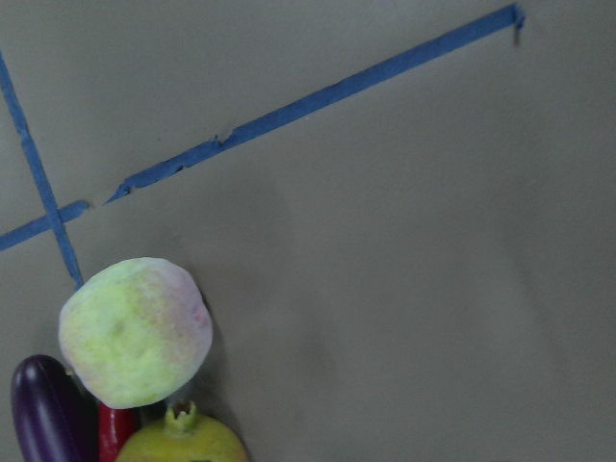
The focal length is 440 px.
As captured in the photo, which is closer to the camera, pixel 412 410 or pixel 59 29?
pixel 412 410

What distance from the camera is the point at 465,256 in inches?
9.35

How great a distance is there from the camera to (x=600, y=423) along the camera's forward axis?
22.7 centimetres

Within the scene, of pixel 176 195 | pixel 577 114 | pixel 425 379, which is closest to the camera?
pixel 577 114

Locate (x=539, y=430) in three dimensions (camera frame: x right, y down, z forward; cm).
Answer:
(12.1, 10.6, 23.4)

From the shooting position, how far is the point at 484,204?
23.4 cm

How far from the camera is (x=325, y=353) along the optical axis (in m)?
0.258

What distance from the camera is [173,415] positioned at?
0.238 m

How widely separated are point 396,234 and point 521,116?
87mm

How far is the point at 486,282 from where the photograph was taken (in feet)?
0.773

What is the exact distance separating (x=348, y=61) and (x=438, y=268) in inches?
4.87

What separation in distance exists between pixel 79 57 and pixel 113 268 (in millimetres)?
146

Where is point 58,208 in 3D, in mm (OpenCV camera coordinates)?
(-166, -14, 294)

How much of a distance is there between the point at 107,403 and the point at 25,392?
73 mm

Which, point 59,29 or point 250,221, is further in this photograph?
point 59,29

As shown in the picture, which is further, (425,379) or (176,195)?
(176,195)

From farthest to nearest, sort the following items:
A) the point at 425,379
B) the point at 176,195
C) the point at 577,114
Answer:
the point at 176,195
the point at 425,379
the point at 577,114

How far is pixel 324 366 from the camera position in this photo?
0.258 m

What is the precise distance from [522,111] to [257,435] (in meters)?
0.237

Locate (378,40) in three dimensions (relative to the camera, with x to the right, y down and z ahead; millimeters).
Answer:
(38, -102, 242)

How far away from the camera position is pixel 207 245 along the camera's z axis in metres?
0.271

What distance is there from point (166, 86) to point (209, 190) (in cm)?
6.9

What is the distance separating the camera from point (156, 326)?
217 millimetres
